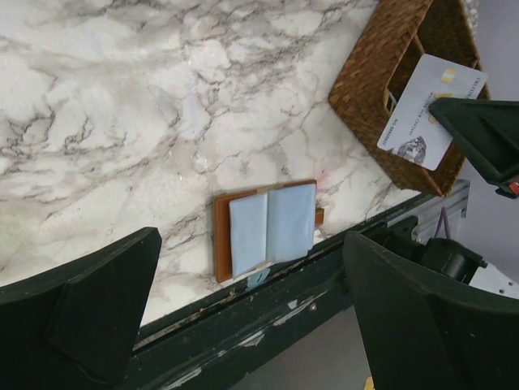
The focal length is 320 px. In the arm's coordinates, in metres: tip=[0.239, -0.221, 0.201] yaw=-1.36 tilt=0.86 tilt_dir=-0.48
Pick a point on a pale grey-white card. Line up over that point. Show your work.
Pale grey-white card: pixel (422, 114)
Going straight down, the gripper lands at: (135, 178)
Gap right in the picture: about 0.197 m
Gap up in the picture: about 0.057 m
Picture right, in the arm's axes = (cos(yaw), sin(yaw)) = (cos(-1.36), sin(-1.36)) = (0.209, -0.978)
Picture up, in the arm's axes = (-sin(yaw), cos(yaw)) = (0.978, 0.209)
Move = gap right * picture right + gap up * picture up = 0.197 * (0.209, -0.978) + 0.057 * (0.978, 0.209) = (0.097, -0.181) m
New position = tip + move = (0.239, -0.221) + (0.097, -0.181) = (0.336, -0.402) m
Length of the move = sqrt(0.097^2 + (-0.181)^2) = 0.205 m
Lined up already (within 0.02 m)? 0.205 >= 0.02, so no
